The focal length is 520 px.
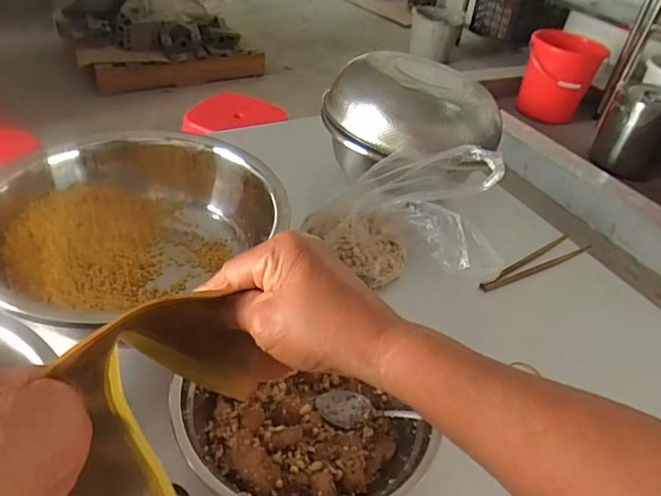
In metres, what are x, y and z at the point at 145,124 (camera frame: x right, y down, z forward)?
(-0.712, -0.475, 2.003)

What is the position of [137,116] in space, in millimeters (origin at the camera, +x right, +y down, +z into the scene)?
(-752, -513, 2024)

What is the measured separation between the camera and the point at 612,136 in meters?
2.008

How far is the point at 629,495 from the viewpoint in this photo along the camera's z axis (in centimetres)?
21.3

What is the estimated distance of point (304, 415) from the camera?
1.648 ft

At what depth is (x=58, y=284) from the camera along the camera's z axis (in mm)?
550

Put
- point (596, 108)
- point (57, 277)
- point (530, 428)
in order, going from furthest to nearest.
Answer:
point (596, 108), point (57, 277), point (530, 428)

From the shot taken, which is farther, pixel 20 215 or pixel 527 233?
pixel 527 233

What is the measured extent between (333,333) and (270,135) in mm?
754

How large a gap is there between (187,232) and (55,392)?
52.8 cm

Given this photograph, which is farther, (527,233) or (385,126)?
(527,233)

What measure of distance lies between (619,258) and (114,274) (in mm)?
1563

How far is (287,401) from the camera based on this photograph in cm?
50.9

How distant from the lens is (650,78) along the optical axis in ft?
6.982

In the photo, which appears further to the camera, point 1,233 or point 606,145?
point 606,145

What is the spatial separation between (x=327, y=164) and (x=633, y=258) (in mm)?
1170

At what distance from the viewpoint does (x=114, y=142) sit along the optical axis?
1.974 feet

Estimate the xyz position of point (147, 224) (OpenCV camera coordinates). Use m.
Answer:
(-0.254, -0.032, 0.722)

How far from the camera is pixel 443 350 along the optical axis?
0.248 meters

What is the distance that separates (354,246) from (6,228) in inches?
16.48

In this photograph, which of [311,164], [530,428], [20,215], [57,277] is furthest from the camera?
[311,164]

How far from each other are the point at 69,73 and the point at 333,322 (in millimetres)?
2082

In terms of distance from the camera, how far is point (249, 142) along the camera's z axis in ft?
3.135
